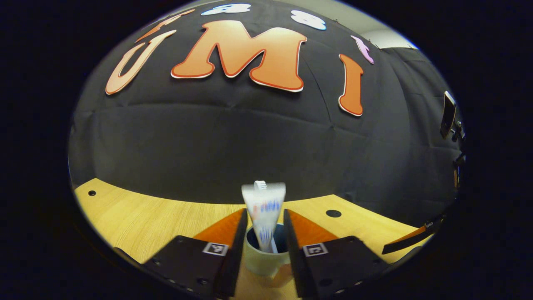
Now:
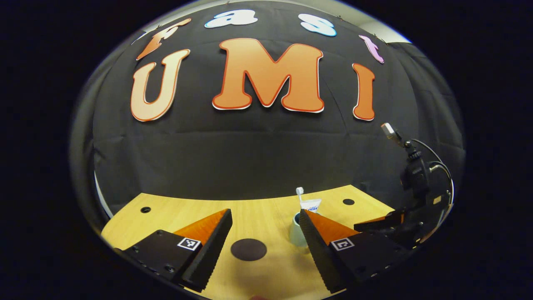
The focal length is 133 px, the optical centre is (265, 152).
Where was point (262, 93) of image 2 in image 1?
[228, 63]
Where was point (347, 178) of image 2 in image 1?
[330, 185]
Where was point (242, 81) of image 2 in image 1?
[210, 52]
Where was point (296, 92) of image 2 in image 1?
[270, 66]
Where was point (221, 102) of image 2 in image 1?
[180, 71]
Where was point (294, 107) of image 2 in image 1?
[264, 81]
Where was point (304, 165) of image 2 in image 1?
[274, 160]
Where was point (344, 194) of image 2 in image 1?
[327, 204]
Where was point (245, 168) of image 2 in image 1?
[192, 156]
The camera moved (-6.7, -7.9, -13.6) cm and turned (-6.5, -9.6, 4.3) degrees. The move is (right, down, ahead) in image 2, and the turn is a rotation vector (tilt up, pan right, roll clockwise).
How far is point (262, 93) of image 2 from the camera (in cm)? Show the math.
Same point in image 1: (228, 63)
Lens distortion: too large to triangulate
Depth by eye ≈ 39.0 cm
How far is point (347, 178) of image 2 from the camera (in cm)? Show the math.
Same point in image 1: (330, 185)
Lens distortion: too large to triangulate
Depth by eye ≈ 60.9 cm
